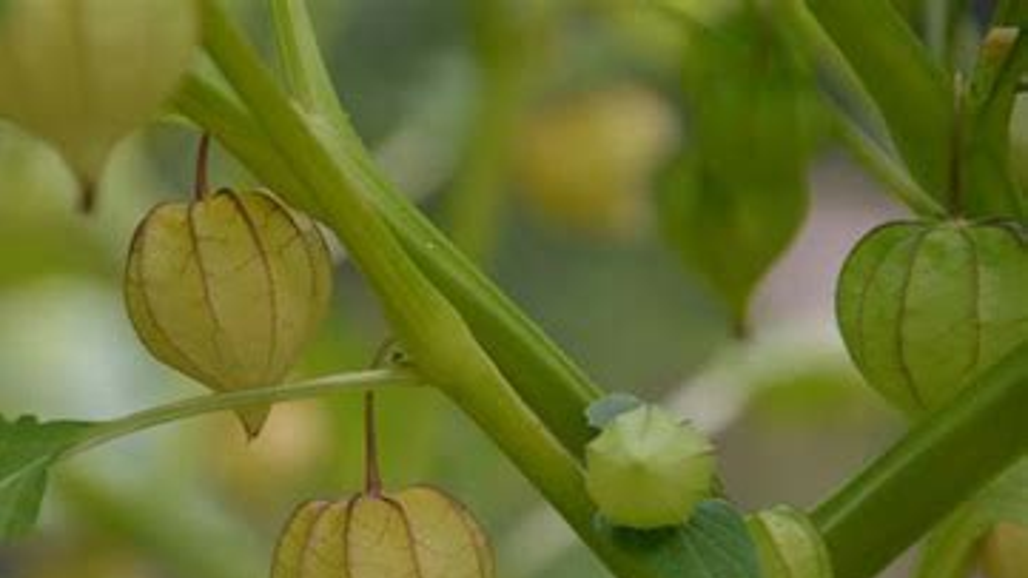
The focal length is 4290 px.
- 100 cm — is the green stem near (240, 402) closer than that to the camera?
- yes
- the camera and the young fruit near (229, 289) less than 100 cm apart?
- yes
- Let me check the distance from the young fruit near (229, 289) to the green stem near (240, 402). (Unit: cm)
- 1.4 cm
